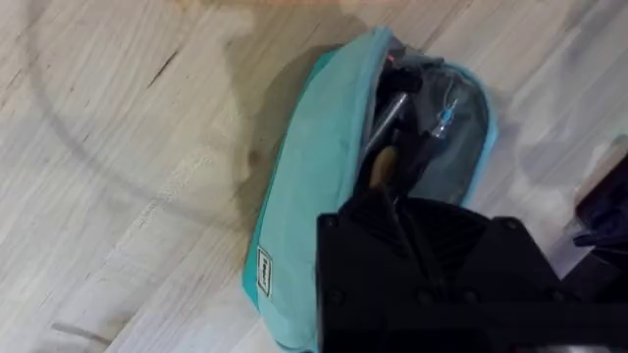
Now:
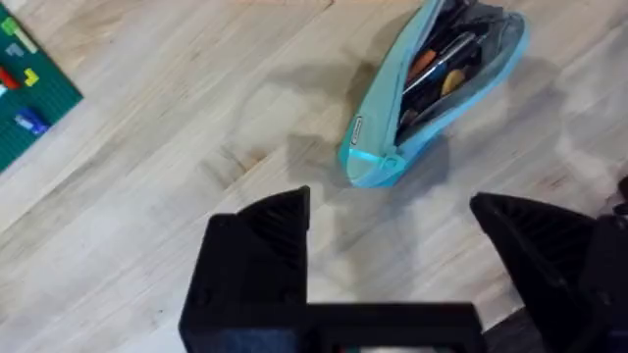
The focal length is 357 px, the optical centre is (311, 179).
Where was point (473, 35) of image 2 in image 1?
[405, 95]
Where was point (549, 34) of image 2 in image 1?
[496, 52]
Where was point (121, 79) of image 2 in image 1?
out of view
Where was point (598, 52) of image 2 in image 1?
[552, 64]
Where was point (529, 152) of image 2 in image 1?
[482, 205]
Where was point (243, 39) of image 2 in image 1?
[20, 162]
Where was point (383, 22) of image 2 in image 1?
[259, 81]
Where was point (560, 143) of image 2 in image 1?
[516, 185]
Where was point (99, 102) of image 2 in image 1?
out of view
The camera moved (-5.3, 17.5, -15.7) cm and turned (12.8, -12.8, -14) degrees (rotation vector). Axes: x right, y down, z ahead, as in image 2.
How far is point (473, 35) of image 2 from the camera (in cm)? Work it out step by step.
In image 1: (405, 95)
Lens distortion: small
With the camera's turn undone = (405, 95) rotated by (-12.8, 12.8, 14) degrees = (503, 209)
Disparity in y = 209 − 35 = 174 px
Pixels from centre = 209 − 179 = 30 px
Depth = (focal length × move down − pixels from centre × move ahead) ÷ disparity = (357 × 17.5 − 30 × (-15.7)) ÷ 174 = (6247.5 − (-471)) ÷ 174 = 6718.5 ÷ 174 = 38.6 cm
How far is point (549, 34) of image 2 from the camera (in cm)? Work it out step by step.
In image 1: (496, 52)
Lens distortion: small
With the camera's turn undone = (496, 52) rotated by (-12.8, 12.8, 14) degrees = (621, 186)
Disparity in y = 186 − 34 = 152 px
Pixels from centre = 186 − 179 = 7 px
Depth = (focal length × move down − pixels from centre × move ahead) ÷ disparity = (357 × 17.5 − 7 × (-15.7)) ÷ 152 = (6247.5 − (-109.9)) ÷ 152 = 6357.4 ÷ 152 = 41.8 cm
